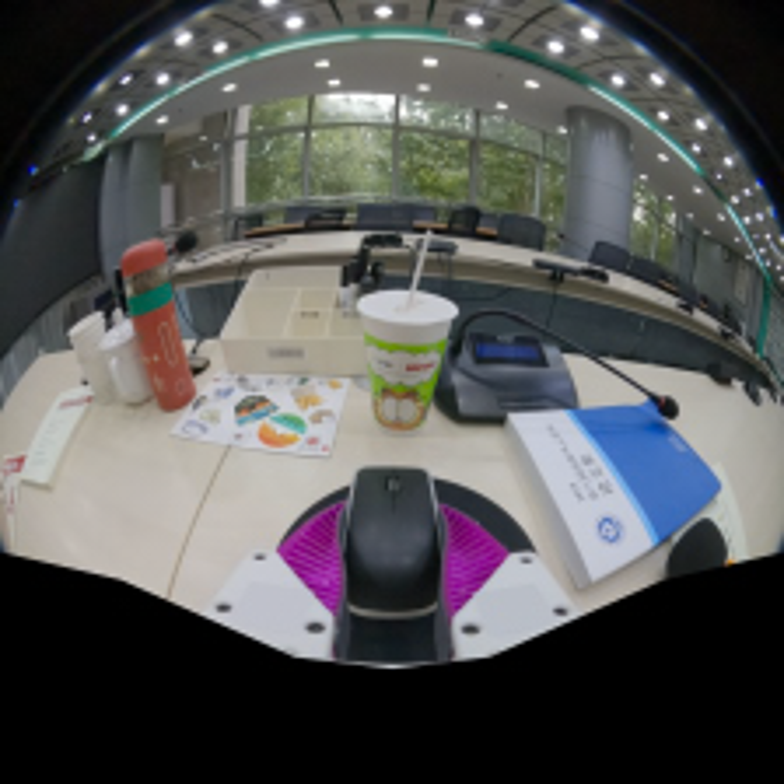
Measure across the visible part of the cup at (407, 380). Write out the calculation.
True size ≈ 14.1 cm
Endpoints: (407, 292), (407, 432)
Size in pixels = 432 - 292 = 140 px
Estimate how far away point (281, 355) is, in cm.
40.0
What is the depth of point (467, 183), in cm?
420.3
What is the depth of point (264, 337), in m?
0.39
